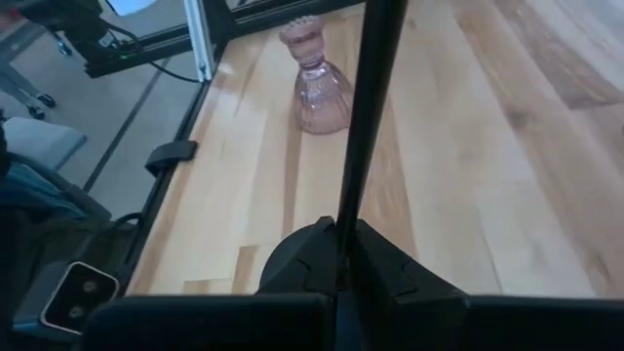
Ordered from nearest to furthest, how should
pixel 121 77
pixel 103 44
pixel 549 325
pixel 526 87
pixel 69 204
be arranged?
pixel 549 325 → pixel 526 87 → pixel 103 44 → pixel 69 204 → pixel 121 77

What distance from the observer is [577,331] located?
0.035 meters

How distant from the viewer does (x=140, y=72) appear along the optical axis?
2.795 m

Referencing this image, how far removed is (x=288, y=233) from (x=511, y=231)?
15.3 centimetres

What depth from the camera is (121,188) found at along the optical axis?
181.3cm

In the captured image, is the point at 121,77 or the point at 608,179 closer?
the point at 608,179

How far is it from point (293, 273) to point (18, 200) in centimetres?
98.2

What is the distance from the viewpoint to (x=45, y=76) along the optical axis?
3.165m

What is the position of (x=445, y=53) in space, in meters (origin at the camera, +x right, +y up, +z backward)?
(0.137, 0.130, -0.330)

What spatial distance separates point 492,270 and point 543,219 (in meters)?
0.048

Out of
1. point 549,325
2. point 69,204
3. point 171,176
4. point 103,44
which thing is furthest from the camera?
point 69,204

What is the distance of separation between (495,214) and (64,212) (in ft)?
3.261

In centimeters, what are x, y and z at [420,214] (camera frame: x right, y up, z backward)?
(7.6, -2.6, -22.5)

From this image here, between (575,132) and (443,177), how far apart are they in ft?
0.329

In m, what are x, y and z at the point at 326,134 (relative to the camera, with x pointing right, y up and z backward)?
(0.012, 0.042, -0.307)

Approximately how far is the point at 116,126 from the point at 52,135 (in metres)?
1.923

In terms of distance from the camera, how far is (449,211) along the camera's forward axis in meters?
0.221

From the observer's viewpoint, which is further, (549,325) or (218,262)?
(218,262)

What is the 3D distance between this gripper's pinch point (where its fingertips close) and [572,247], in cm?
16.2

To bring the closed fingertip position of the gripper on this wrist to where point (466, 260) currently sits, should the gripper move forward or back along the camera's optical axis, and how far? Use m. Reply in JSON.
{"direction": "forward", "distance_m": 0.088}

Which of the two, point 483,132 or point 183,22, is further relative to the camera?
point 183,22

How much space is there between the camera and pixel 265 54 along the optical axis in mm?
444

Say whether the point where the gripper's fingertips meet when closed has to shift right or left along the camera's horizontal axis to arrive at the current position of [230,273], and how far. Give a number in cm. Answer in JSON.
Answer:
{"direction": "left", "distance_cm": 7.4}

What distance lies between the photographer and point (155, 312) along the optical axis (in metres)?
0.035

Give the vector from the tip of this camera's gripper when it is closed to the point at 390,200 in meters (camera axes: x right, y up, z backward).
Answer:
(0.047, 0.001, -0.131)

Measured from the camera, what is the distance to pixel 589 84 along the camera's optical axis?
25.3 cm

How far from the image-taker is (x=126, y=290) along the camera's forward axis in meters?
0.259
